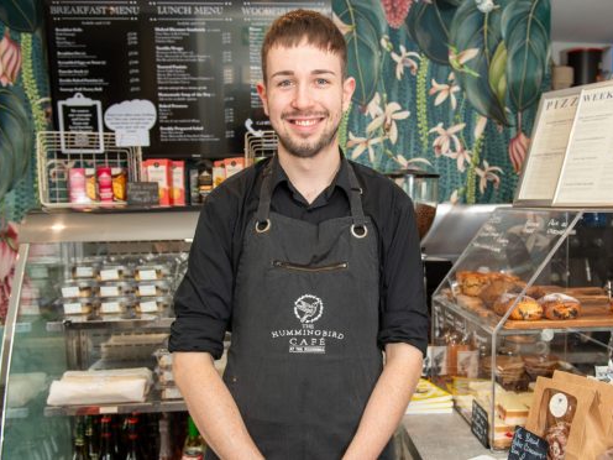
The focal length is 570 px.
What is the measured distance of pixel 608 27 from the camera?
3781 millimetres

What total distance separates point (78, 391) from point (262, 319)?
121 centimetres

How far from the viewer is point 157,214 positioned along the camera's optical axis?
2268 millimetres

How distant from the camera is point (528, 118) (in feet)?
11.0

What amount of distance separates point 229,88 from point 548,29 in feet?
6.25

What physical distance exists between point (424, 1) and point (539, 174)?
152 centimetres

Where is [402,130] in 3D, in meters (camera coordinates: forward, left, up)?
(3.30, -0.56, 0.58)

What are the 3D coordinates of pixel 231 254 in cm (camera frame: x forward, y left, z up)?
(149, 19, -6)

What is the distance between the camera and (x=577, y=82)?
372cm

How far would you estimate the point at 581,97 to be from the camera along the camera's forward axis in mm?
2106

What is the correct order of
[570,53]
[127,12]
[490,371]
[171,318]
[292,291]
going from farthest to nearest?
1. [570,53]
2. [127,12]
3. [171,318]
4. [490,371]
5. [292,291]

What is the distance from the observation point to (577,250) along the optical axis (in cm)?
181

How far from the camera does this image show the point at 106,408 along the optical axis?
2.23 metres

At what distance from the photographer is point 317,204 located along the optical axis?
4.97 feet

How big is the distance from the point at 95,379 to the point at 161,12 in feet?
6.21

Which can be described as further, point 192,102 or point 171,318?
point 192,102

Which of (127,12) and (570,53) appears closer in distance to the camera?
(127,12)

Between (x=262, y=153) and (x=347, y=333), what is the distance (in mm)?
1873

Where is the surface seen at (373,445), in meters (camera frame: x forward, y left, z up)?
(1.39, -0.17, -0.53)

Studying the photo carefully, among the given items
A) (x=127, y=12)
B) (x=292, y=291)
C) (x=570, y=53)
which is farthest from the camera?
(x=570, y=53)

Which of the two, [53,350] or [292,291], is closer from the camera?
[292,291]

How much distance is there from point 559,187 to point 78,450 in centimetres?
241

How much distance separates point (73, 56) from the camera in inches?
120
